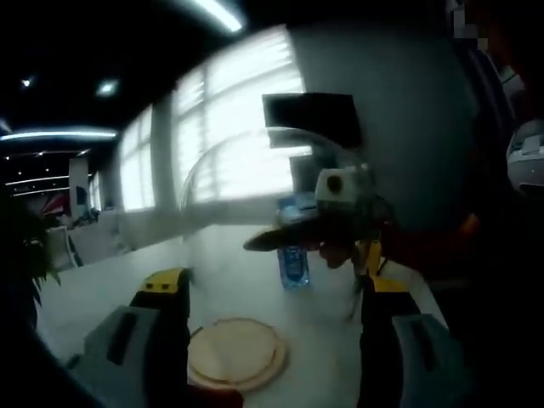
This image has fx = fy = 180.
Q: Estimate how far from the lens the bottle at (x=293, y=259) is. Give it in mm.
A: ~374 millimeters
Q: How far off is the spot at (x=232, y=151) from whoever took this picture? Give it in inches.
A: ~67 inches
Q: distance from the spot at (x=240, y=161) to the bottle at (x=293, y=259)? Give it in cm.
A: ~143 centimeters
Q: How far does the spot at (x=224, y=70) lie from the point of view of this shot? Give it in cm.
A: ~168 centimeters
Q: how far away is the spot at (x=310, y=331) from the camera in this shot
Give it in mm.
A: ~229 millimeters
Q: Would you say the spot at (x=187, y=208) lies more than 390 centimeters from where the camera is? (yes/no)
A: no
